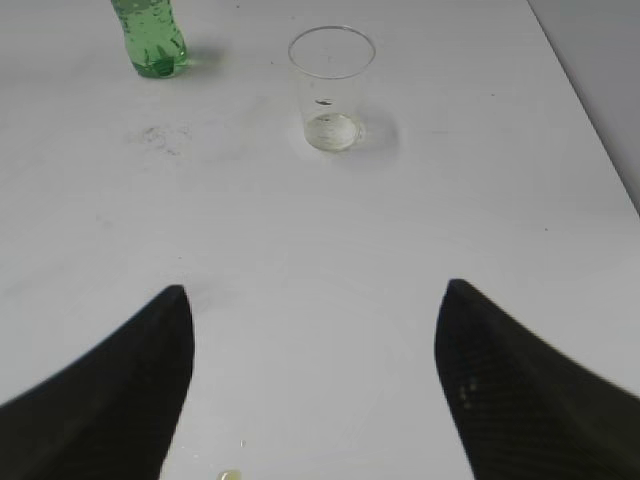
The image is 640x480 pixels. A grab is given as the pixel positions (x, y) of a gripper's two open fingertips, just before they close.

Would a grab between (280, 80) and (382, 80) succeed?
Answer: Yes

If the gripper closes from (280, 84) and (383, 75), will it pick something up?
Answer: Yes

